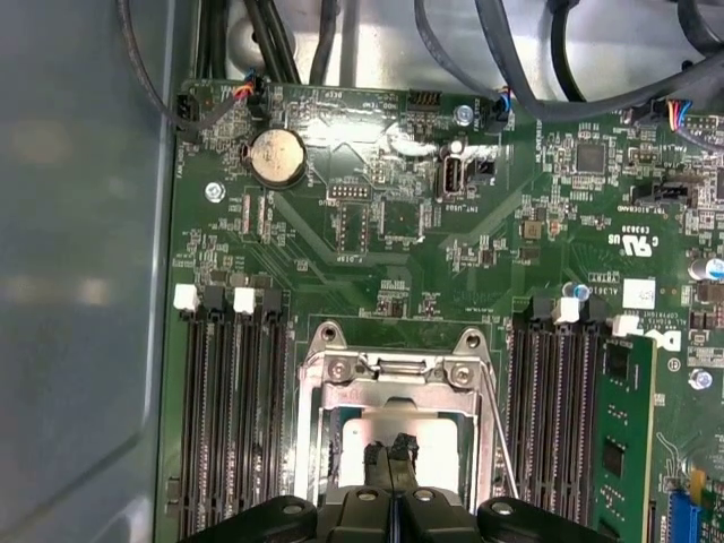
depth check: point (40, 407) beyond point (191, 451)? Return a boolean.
false
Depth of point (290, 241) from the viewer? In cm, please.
17.4 centimetres
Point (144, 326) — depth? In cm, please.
16.1 centimetres
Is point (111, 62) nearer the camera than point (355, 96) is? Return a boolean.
true
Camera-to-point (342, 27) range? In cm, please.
19.0 centimetres
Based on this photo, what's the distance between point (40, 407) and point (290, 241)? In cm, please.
9.5 centimetres
